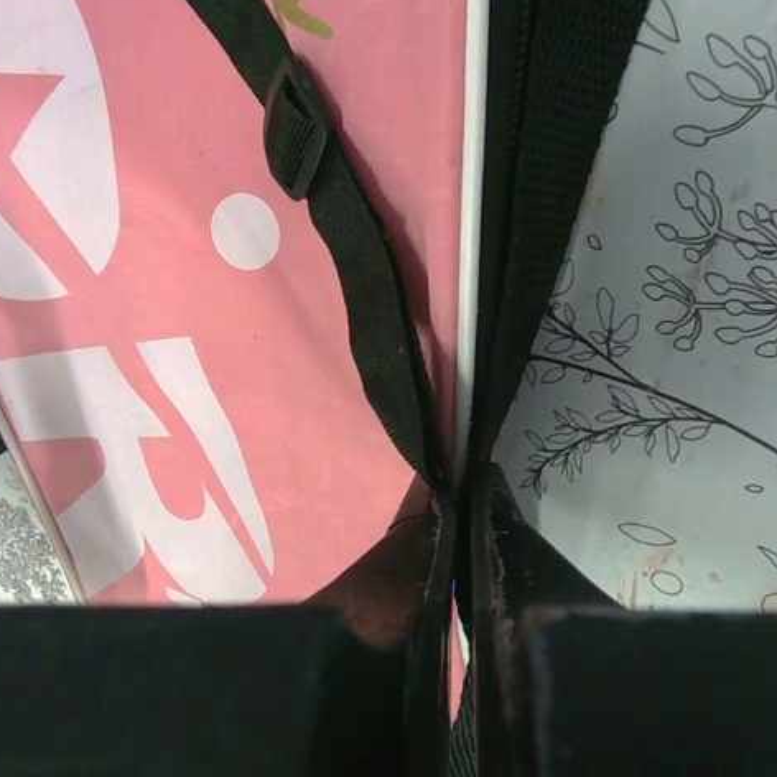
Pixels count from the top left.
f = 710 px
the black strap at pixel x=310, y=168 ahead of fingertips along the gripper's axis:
0.042 m
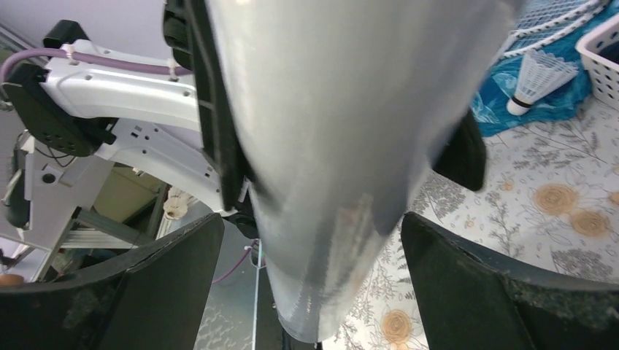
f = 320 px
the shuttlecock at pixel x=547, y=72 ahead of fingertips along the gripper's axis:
0.250 m
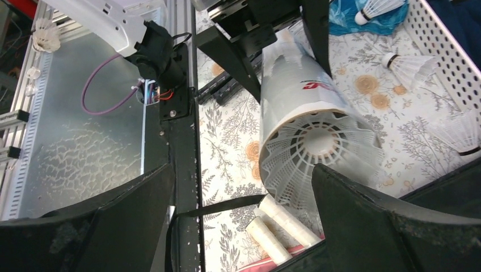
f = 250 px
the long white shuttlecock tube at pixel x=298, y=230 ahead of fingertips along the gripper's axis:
0.049 m
